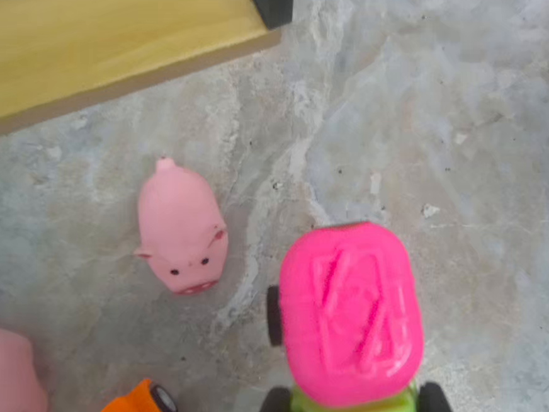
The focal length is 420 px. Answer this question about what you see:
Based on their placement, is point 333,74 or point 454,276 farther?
point 333,74

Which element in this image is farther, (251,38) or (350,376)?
(251,38)

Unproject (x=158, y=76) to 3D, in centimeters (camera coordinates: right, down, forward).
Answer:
(-5.3, -5.8, 21.0)

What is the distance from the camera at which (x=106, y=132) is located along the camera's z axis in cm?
20.8

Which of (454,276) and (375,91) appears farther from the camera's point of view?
(375,91)

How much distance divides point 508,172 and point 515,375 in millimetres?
91

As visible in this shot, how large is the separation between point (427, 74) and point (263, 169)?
0.103 m

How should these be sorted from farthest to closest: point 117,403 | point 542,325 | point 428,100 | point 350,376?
point 428,100 > point 542,325 > point 117,403 > point 350,376

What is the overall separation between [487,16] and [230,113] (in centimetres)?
16.3

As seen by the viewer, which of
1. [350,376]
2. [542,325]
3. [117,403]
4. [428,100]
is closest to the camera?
[350,376]

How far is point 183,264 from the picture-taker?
0.169 metres

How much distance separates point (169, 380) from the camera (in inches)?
7.16

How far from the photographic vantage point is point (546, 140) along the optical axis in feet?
0.684

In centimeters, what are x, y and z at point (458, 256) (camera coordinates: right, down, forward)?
(8.9, 2.2, 19.3)

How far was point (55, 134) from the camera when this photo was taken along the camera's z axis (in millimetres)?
208

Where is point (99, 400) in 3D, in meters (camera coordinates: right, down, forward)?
(-0.063, 0.067, 0.181)

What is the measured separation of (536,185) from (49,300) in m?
0.229

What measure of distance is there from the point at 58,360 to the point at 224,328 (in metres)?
0.061

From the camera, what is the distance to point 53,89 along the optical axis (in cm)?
20.1

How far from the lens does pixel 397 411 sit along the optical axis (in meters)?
0.078

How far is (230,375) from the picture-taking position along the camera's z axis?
182 millimetres

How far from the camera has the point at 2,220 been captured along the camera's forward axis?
0.198 metres

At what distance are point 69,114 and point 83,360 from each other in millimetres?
100
